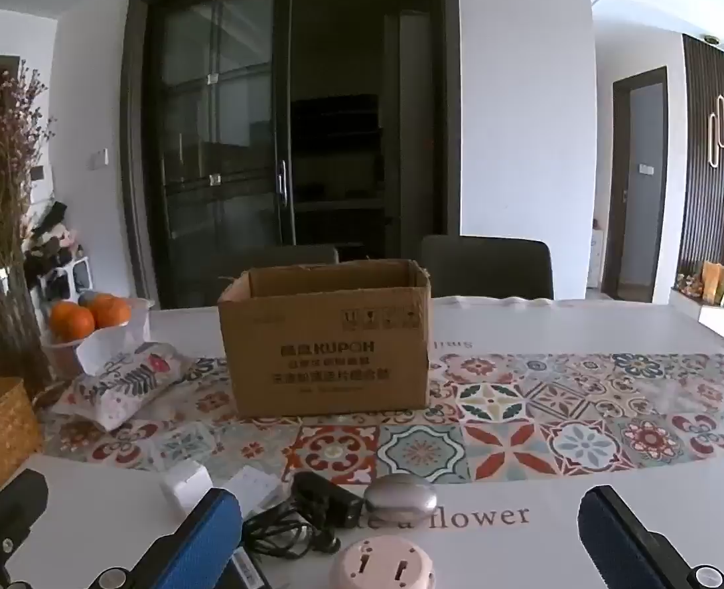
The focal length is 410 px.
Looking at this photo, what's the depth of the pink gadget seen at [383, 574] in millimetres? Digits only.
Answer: 216
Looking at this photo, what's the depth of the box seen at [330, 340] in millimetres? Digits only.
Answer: 430
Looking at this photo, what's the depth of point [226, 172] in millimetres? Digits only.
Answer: 1797
